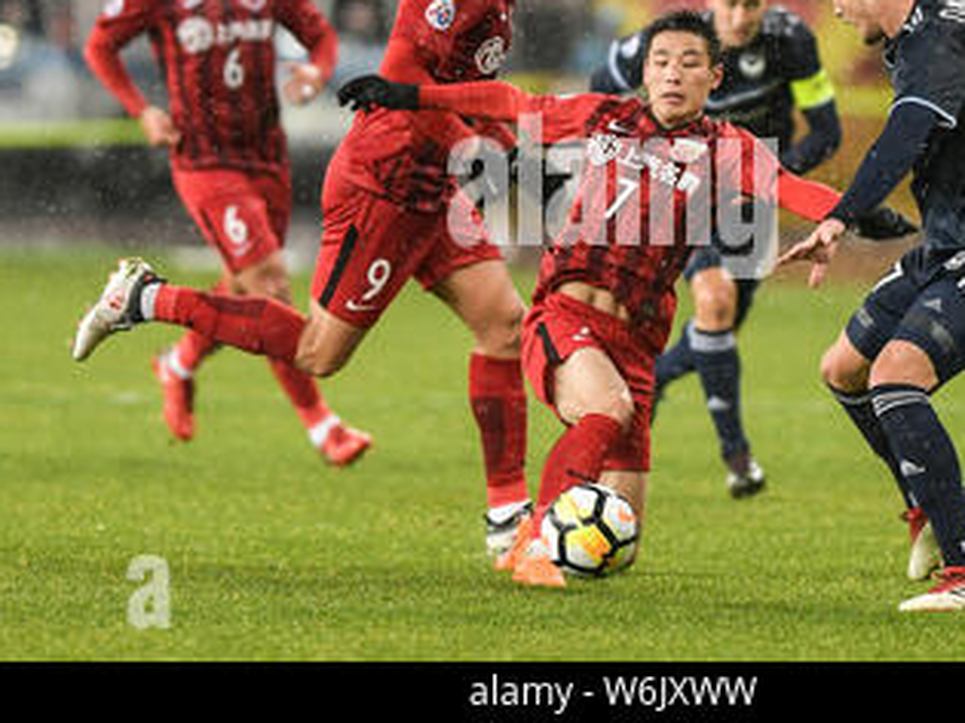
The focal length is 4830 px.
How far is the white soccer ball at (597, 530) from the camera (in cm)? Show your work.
Edges: (543, 530), (639, 530)
Physical size ≈ 27.0 cm
Apparent size = 639 - 543 = 96 px
Distance from the camera = focal length × physical size / apparent size = 4830 × 27.0 / 96 = 1358.4 cm
